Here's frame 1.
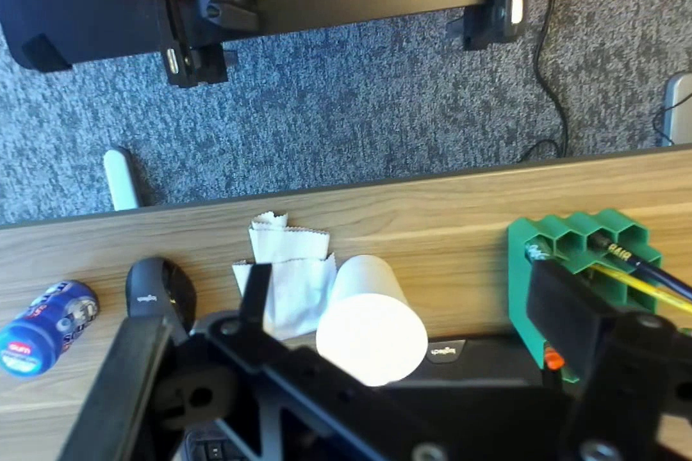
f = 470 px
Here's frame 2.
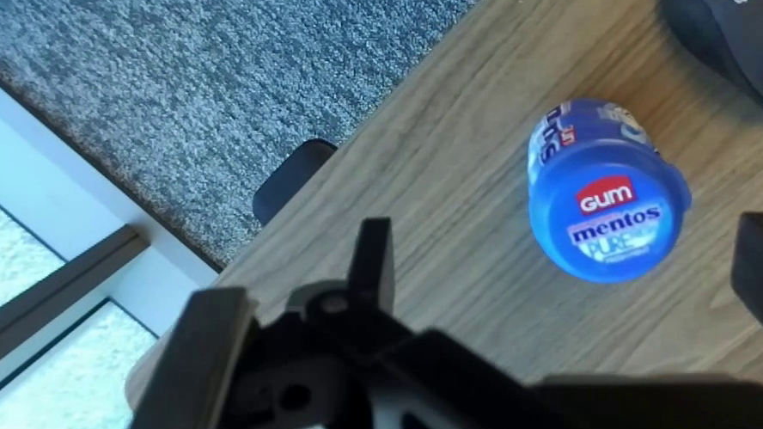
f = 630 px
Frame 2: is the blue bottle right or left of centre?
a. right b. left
a
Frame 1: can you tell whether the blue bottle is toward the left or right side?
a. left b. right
a
